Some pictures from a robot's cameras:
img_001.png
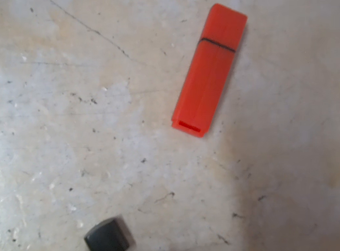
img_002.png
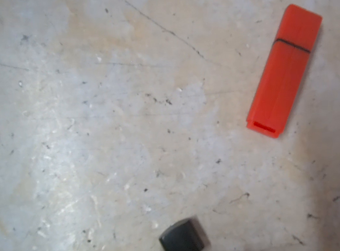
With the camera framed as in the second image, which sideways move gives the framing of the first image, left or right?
right
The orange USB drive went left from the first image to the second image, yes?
no
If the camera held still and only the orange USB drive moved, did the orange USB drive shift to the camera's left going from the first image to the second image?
no
